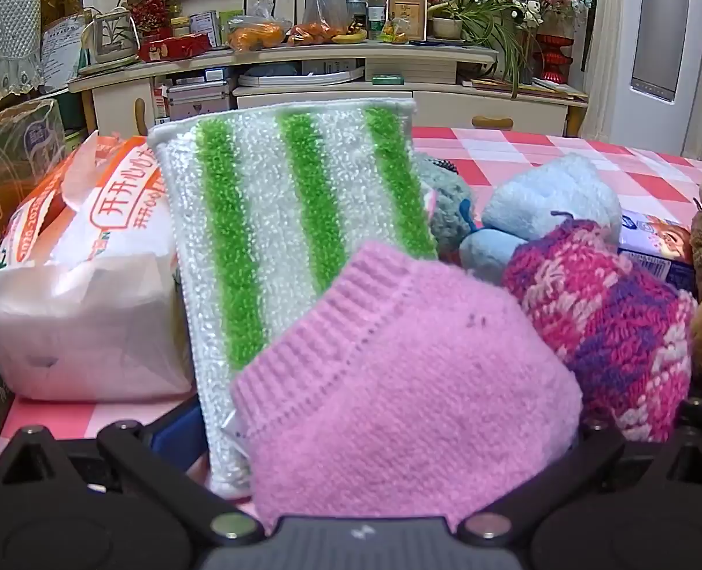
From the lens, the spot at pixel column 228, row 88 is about 116.0 cm away.
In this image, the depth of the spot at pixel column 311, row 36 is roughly 110.0 cm.
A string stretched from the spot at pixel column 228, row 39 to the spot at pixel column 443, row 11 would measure 68.9 cm.
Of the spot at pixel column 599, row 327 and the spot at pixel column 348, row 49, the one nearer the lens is the spot at pixel column 599, row 327.
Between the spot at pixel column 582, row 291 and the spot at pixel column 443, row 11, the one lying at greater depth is the spot at pixel column 443, row 11.
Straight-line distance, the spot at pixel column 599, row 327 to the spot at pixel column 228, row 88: 128.8 cm.
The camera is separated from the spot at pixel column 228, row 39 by 110.7 cm.
